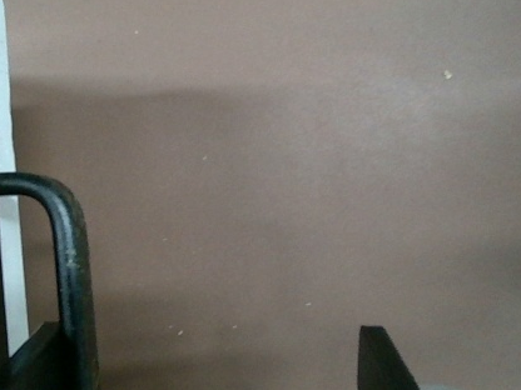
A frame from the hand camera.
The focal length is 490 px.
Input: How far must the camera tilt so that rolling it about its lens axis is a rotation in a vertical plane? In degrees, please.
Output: about 88 deg
